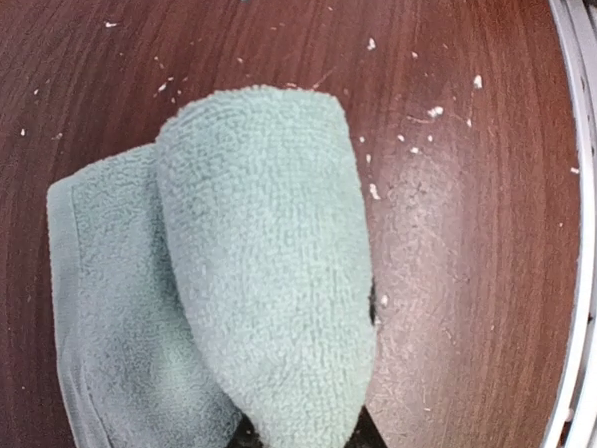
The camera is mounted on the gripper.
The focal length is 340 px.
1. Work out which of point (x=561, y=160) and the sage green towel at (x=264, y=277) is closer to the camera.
the sage green towel at (x=264, y=277)
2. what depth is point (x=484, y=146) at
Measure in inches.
5.1 inches
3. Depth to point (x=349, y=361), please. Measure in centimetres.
7.7 centimetres
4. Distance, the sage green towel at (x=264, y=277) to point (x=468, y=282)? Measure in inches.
3.4 inches
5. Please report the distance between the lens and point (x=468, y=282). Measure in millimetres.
120 millimetres
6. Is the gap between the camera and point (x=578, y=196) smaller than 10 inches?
yes
